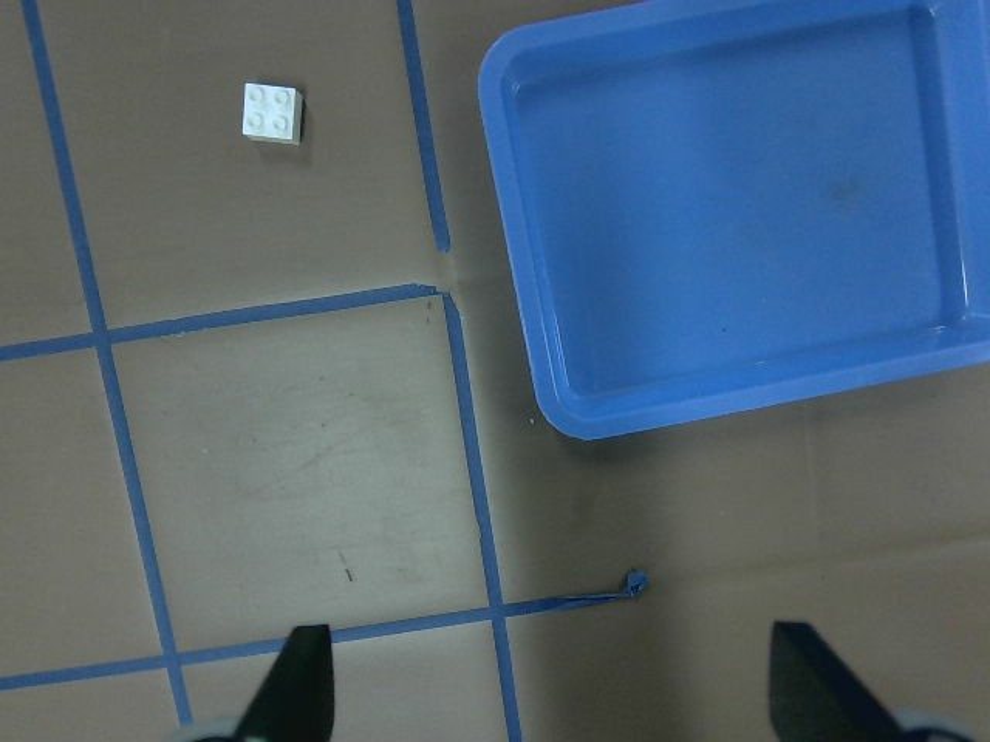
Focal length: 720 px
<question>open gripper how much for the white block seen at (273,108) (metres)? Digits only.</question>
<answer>0.035</answer>
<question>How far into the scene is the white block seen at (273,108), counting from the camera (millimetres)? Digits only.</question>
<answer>457</answer>
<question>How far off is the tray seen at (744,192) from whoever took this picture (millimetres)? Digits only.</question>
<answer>487</answer>
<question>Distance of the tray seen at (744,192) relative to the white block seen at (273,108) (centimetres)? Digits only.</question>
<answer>31.5</answer>
